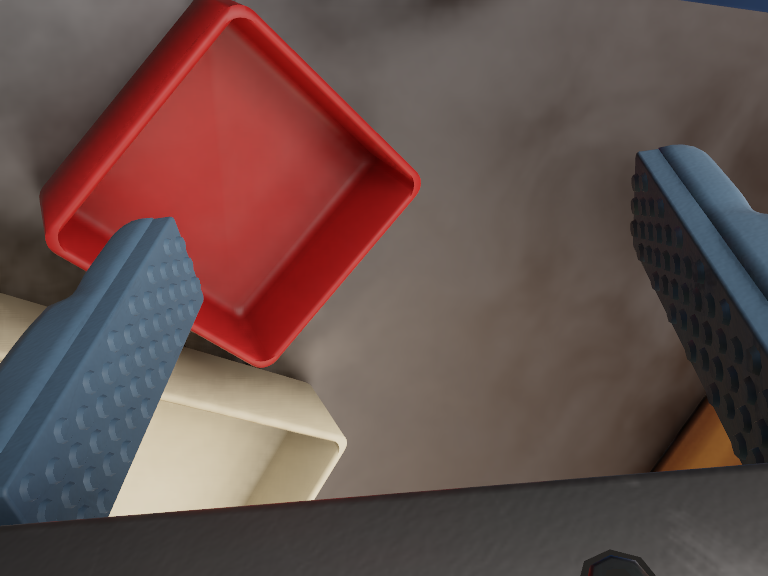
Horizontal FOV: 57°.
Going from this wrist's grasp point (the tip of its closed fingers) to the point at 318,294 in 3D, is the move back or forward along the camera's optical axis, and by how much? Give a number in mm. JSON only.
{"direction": "forward", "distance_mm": 75}

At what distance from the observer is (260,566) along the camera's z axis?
0.049 meters

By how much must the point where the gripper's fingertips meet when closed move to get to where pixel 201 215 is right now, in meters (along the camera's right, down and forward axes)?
(-0.054, -0.010, 0.076)

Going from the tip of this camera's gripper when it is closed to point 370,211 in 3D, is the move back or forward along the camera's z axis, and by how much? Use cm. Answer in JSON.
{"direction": "forward", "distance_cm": 7.9}

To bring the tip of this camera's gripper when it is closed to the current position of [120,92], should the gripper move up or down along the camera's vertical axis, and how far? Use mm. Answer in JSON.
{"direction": "up", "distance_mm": 38}

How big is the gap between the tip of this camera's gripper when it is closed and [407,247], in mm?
117

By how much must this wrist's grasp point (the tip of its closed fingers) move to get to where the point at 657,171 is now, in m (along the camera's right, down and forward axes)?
(0.037, -0.007, -0.017)

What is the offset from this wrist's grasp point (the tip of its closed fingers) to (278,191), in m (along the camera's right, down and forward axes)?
(-0.034, -0.018, 0.083)

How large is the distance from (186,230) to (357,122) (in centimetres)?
5.9

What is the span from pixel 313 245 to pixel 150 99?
71mm

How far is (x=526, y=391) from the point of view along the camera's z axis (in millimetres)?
298

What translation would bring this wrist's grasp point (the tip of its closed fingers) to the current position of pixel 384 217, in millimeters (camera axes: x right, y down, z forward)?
(-3, -10, 73)

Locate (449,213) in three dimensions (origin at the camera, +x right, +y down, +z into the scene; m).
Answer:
(0.022, -0.025, 0.239)

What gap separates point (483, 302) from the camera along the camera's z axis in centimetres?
26.4

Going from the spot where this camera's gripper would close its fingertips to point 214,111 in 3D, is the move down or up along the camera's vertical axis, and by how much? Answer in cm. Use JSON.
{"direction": "up", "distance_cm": 3.7}

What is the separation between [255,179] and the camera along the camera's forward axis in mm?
199

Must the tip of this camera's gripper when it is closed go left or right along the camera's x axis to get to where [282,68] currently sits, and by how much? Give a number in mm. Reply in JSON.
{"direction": "left", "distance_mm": 30}

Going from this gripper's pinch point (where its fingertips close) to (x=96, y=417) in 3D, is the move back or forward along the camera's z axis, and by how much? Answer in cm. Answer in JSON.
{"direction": "back", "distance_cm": 3.1}

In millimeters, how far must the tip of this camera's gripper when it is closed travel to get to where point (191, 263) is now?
38

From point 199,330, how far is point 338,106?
67 millimetres
